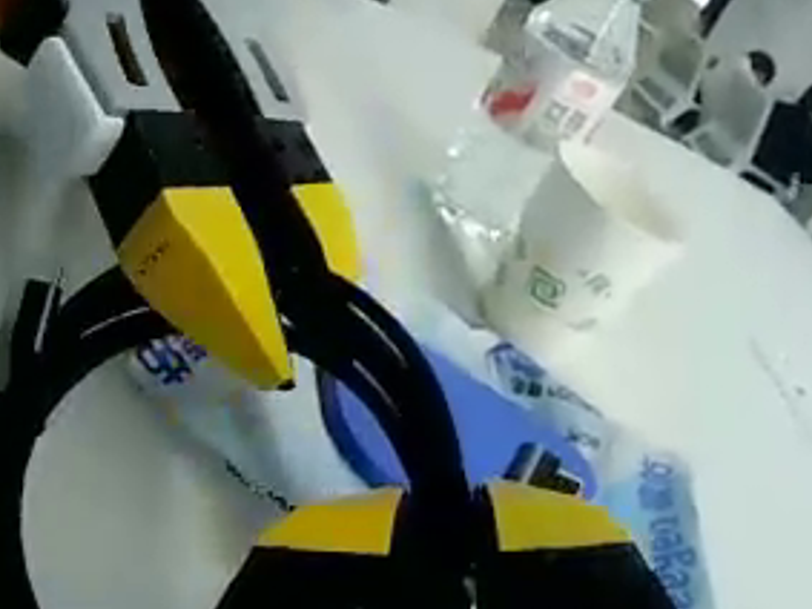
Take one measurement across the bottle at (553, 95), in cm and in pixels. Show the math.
Actual size ≈ 5.6 cm
Edge pixels: (503, 65), (599, 123)
Size in pixels = √((599 - 503)² + (123 - 65)²) = 112 px
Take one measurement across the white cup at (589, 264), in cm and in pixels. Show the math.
Actual size ≈ 6.0 cm
Edge pixels: (519, 221), (636, 293)
Size in pixels = √((636 - 519)² + (293 - 221)²) = 137 px
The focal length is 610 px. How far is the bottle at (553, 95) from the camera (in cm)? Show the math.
Depth = focal length · actual size / size in pixels = 610 · 5.6 / 112 = 30.5 cm
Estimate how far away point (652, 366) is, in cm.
32.7
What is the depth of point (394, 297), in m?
0.26
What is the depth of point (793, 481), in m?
0.30
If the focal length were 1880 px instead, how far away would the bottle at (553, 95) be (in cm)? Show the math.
Depth = focal length · actual size / size in pixels = 1880 · 5.6 / 112 = 94.0 cm
